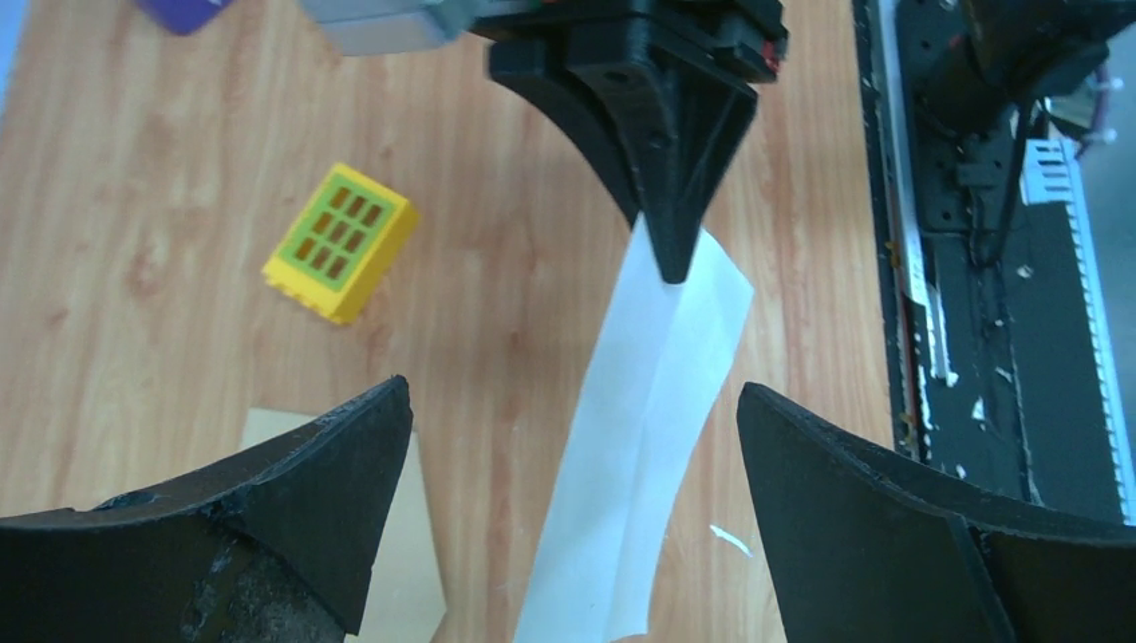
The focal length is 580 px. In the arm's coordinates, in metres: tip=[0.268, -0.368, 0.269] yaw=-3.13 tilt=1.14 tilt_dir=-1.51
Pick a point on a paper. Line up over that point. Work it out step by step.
Paper: pixel (661, 365)
Going straight down, the gripper lands at: (592, 419)
Error right in the image ≈ 0.027 m
Error up in the image ≈ 0.025 m
Image right, in the arm's axes = (cos(yaw), sin(yaw)) = (cos(-3.13), sin(-3.13)) = (-1.000, -0.012)
Image up, in the arm's axes = (-sin(yaw), cos(yaw)) = (0.012, -1.000)
Move = error right · image right + error up · image up = 0.027 · (-1.000, -0.012) + 0.025 · (0.012, -1.000) = (-0.027, -0.025) m
New position = tip + move = (0.268, -0.368) + (-0.027, -0.025) = (0.241, -0.393) m
Distance to move = √((-0.027)² + (-0.025)²) = 0.037 m
Lined up before moving (within 0.02 m)? 0.037 ≥ 0.02, so no
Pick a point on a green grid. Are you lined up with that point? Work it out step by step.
Green grid: pixel (324, 208)
Going straight down, the gripper lands at: (592, 419)
Error right in the image ≈ -0.201 m
Error up in the image ≈ 0.158 m
Image right, in the arm's axes = (cos(yaw), sin(yaw)) = (cos(-3.13), sin(-3.13)) = (-1.000, -0.012)
Image up, in the arm's axes = (-sin(yaw), cos(yaw)) = (0.012, -1.000)
Move = error right · image right + error up · image up = -0.201 · (-1.000, -0.012) + 0.158 · (0.012, -1.000) = (0.203, -0.156) m
New position = tip + move = (0.268, -0.368) + (0.203, -0.156) = (0.471, -0.524) m
Distance to move = √(0.203² + (-0.156)²) = 0.256 m
Lined up (within 0.02 m)? 0.256 ≥ 0.02, so no
